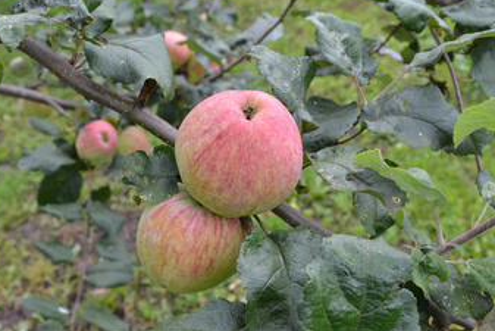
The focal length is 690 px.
Measured point to point, the green leaf at (469, 38) and the apple at (240, 153) are 147 mm apart.
The apple at (240, 153) is approximately 72 mm in width.
From the viewpoint of this photo, the green leaf at (469, 38) is 394 mm away.
